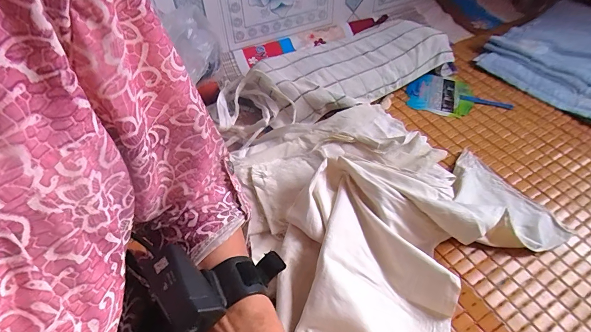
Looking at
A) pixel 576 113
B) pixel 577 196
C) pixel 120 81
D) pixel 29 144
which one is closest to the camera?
pixel 29 144

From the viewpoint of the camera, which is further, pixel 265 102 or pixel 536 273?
pixel 265 102

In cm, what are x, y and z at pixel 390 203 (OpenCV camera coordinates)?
(15.0, 5.9, 52.5)

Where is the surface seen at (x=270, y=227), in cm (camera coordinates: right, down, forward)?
(-4.0, 9.8, 52.5)

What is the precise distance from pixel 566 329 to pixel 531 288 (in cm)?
6.6

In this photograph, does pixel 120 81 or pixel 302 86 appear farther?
pixel 302 86

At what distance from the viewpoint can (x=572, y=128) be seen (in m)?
0.78

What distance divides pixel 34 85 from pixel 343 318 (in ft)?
1.28

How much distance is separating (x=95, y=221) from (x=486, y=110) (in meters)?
0.88

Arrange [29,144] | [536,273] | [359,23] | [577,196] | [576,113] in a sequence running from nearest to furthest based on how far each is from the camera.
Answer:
[29,144] < [536,273] < [577,196] < [576,113] < [359,23]

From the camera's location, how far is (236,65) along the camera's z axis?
919mm

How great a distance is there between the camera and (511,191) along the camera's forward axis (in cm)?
65.4

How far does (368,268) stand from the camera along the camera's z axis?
0.49m

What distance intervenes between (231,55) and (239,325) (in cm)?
82.3

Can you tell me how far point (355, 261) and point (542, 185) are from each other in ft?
1.54

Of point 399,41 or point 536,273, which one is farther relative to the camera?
point 399,41

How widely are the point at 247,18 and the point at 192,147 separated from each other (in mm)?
752

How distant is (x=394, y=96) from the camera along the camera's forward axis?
847 mm

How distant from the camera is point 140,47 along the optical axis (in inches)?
7.95

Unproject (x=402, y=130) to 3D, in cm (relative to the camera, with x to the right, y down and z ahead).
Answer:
(22.0, -7.2, 67.9)

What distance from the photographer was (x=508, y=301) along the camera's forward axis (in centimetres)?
51.8

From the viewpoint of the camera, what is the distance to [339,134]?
0.64 m

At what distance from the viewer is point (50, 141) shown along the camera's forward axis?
15.4 centimetres
